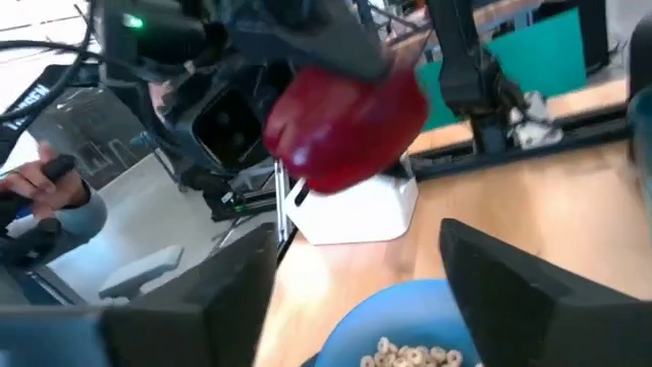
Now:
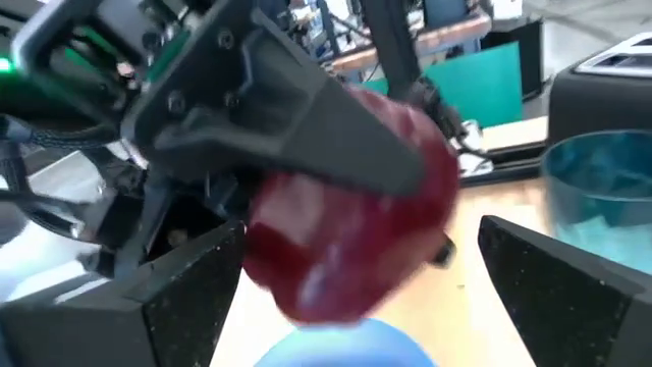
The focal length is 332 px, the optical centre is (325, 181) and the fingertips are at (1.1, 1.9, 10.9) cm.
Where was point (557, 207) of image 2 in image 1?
[644, 162]
